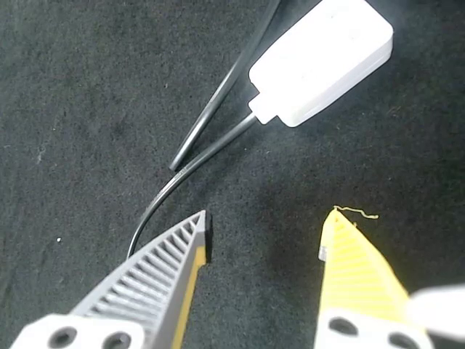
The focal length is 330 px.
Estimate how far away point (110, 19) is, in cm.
19.2
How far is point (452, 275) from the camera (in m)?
0.12
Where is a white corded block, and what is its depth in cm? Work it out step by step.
Position in the image: (341, 41)
Edges: (290, 28), (341, 94)
Size in the image = √((341 - 290)² + (94 - 28)²) = 83 px
Physical size ≈ 3.3 cm
Distance from the camera = focal length · physical size / size in the image = 330 · 3.3 / 83 = 13.1 cm
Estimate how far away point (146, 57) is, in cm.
17.8
